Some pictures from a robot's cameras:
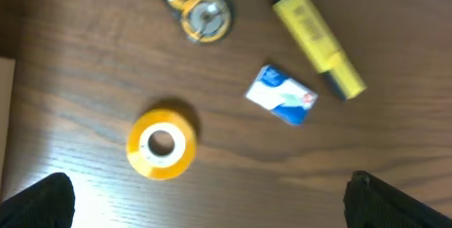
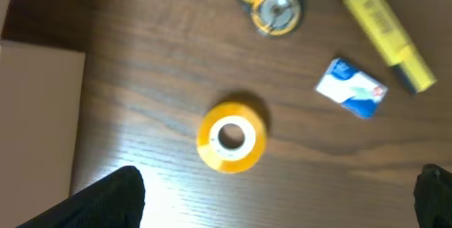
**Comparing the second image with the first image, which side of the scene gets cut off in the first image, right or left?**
Left

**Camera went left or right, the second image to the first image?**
Right

